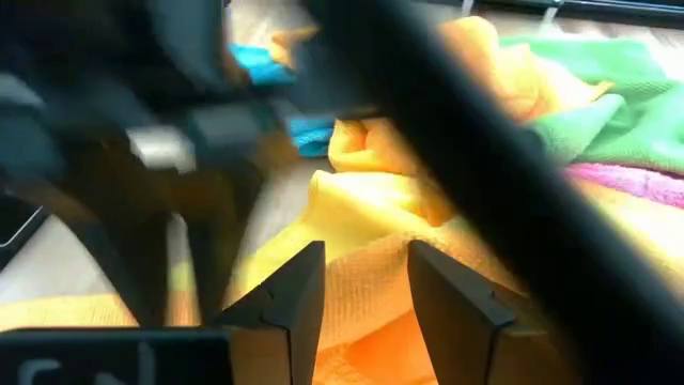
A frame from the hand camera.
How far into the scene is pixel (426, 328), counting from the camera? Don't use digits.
Nine centimetres
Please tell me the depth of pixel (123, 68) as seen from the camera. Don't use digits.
Ten centimetres
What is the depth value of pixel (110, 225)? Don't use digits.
Twelve centimetres
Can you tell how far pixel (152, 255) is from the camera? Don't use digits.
Thirteen centimetres
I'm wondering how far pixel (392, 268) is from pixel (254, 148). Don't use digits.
Seven centimetres
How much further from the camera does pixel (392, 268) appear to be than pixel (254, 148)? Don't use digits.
Three centimetres
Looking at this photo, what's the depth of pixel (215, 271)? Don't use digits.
Twelve centimetres
